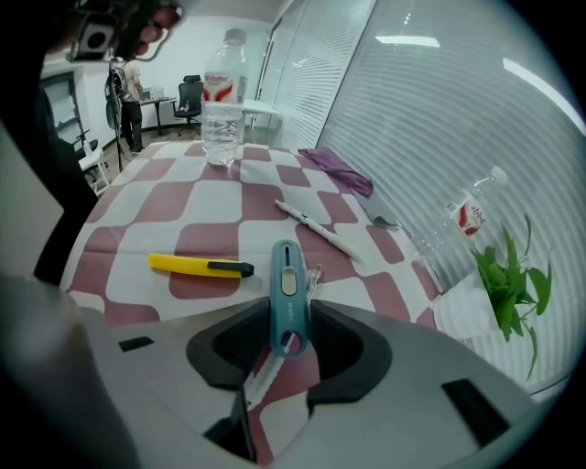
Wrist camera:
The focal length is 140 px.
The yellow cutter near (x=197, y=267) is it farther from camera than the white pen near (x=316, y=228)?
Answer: nope
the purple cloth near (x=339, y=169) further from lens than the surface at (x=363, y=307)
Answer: yep
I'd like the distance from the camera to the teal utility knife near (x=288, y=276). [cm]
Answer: about 12.0 cm
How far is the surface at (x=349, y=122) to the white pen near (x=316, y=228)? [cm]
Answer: about 52.4 cm
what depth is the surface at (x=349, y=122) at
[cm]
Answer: about 42.9 cm
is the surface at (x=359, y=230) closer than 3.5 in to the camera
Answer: nope
